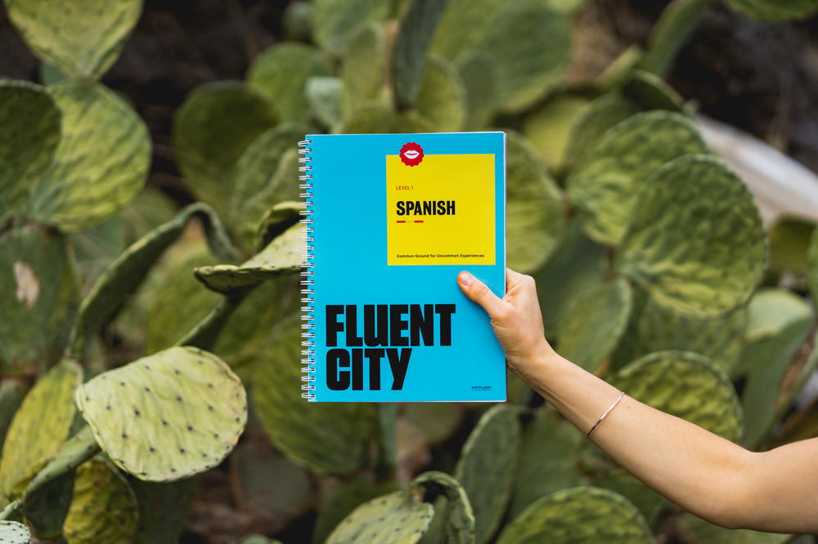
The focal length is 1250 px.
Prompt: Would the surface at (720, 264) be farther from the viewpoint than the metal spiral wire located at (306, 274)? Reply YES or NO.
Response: YES.

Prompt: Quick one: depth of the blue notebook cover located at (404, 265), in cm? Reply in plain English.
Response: The blue notebook cover located at (404, 265) is at a depth of 119.1 centimeters.

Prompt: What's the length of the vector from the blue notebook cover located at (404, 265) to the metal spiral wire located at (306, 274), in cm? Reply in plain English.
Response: The 3D distance between the blue notebook cover located at (404, 265) and the metal spiral wire located at (306, 274) comes to 9.7 centimeters.

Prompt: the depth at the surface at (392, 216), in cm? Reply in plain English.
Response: The surface at (392, 216) is at a depth of 119.2 centimeters.

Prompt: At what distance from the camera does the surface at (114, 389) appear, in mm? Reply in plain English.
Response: Measured from the camera, the surface at (114, 389) is 1241 millimeters away.

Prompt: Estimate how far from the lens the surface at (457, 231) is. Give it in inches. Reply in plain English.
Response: The surface at (457, 231) sits 46.5 inches from the camera.

